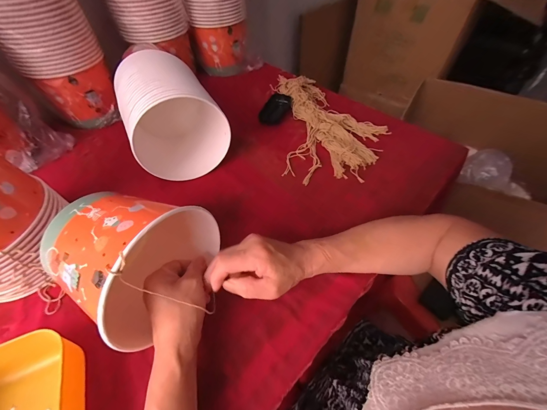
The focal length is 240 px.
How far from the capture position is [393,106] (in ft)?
4.077

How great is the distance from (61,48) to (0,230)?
0.383 m

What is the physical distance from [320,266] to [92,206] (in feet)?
0.917

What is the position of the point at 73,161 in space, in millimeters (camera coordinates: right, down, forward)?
(-435, -96, 523)

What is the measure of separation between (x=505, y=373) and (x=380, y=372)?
112mm

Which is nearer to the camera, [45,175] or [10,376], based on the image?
[10,376]

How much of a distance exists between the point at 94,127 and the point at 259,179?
440mm

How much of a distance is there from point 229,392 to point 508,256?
1.081ft

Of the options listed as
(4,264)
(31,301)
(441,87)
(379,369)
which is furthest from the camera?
(441,87)

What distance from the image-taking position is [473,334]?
0.225 metres

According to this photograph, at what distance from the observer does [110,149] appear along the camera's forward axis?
54.4cm

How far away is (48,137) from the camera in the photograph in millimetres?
510

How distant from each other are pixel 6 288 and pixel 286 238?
1.284 feet

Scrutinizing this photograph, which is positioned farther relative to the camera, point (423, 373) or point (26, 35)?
point (26, 35)

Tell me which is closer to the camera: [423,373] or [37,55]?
[423,373]

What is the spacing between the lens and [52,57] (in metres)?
0.461

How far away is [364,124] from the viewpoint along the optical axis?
555 millimetres

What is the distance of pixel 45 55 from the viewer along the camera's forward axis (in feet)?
1.494

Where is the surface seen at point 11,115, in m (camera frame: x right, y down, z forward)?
(-0.491, -0.168, 0.452)

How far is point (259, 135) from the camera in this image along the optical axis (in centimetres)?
55.7

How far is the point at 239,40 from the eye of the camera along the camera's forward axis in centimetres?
67.9

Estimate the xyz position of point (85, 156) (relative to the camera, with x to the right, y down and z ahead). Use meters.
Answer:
(-0.416, -0.108, 0.533)

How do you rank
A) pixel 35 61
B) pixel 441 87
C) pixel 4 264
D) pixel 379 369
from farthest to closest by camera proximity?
pixel 441 87, pixel 35 61, pixel 4 264, pixel 379 369
